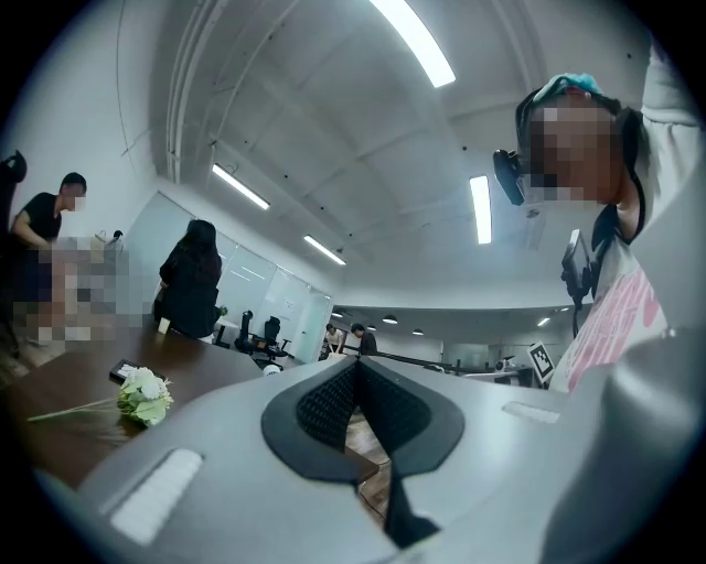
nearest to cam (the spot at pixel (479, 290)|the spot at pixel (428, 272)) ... the spot at pixel (479, 290)
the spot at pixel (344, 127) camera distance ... 2.03 metres
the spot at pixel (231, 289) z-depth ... 3.13 metres
